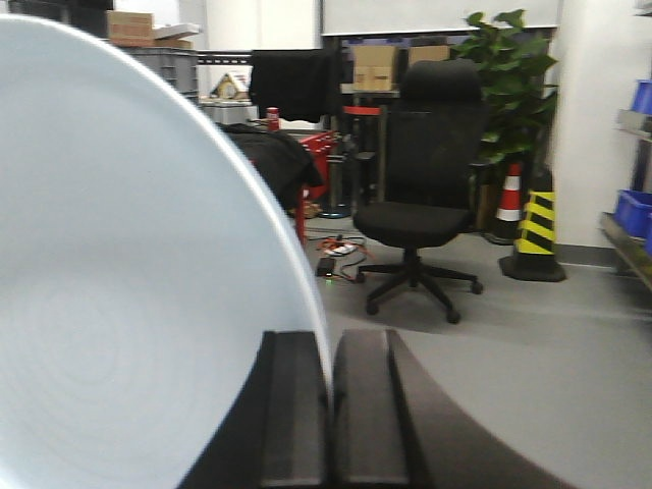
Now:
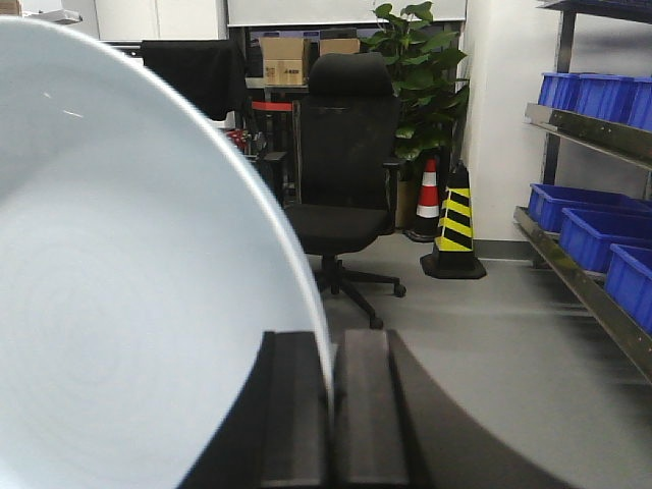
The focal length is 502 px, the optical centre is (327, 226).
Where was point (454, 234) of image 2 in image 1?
[536, 237]
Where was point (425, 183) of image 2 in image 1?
[507, 187]
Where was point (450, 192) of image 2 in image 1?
[534, 195]
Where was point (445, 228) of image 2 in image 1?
[526, 231]
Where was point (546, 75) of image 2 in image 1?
[641, 82]
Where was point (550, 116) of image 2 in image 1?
[642, 122]
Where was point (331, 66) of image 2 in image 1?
[422, 72]
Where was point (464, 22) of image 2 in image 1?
[556, 29]
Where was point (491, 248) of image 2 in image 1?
[574, 253]
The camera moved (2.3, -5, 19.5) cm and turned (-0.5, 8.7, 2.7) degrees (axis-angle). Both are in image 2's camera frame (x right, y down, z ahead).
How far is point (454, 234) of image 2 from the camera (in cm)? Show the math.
Same point in image 1: (536, 237)
Lens distortion: small
Without the rotation = (536, 237) rotated by (0.5, -8.7, -2.7) degrees = (451, 225)
Parallax in y = 225 - 234 = -9 px, too small to triangulate
Depth by eye ~ 271.1 cm
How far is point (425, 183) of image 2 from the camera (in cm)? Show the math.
Same point in image 1: (507, 187)
Lens distortion: small
Without the rotation = (507, 187) rotated by (0.5, -8.7, -2.7) degrees = (423, 178)
Parallax in y = 178 - 183 = -5 px, too small to triangulate
Depth by eye ~ 321.9 cm
